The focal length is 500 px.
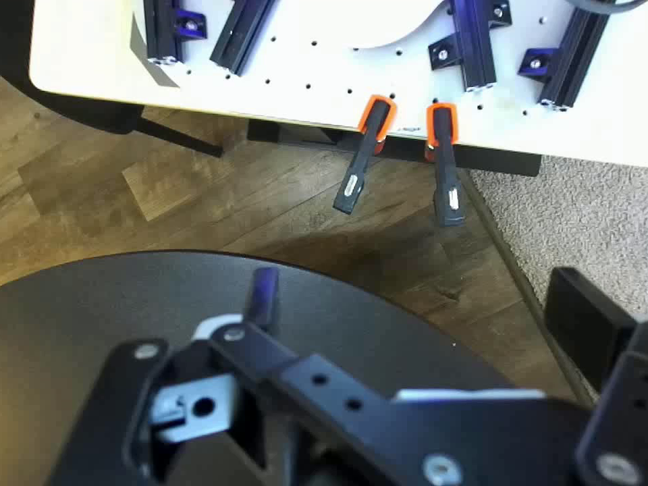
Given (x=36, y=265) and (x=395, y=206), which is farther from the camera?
(x=36, y=265)

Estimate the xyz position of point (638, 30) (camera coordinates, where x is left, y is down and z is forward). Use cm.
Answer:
(-28.1, -19.0, 44.3)

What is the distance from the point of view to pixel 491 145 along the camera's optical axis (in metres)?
0.467

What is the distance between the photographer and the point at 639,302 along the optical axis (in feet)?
3.534

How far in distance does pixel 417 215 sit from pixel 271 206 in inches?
15.10

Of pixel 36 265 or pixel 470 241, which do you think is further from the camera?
pixel 36 265

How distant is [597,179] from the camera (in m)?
1.071

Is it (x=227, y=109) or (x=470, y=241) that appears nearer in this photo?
(x=227, y=109)

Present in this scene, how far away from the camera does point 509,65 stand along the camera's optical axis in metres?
0.461

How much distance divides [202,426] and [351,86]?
1.390ft

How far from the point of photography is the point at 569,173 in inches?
42.55

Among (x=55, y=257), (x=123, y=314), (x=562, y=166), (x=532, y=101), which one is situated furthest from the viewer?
(x=55, y=257)

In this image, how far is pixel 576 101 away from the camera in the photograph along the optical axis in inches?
17.88

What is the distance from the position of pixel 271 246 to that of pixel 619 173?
32.88 inches

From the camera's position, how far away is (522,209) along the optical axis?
3.640ft

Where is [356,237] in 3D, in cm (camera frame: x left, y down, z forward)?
(-8.4, -1.3, 129.0)

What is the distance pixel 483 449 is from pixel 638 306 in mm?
1198

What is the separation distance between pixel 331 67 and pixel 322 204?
0.813 metres

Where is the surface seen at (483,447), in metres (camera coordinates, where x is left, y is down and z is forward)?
(-0.027, 0.034, 0.083)

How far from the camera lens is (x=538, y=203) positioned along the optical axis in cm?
110.1

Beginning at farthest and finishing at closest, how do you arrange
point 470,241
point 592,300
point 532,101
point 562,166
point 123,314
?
point 470,241, point 562,166, point 123,314, point 532,101, point 592,300

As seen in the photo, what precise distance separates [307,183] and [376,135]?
0.852 meters

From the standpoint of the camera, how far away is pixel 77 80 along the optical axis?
1.756ft
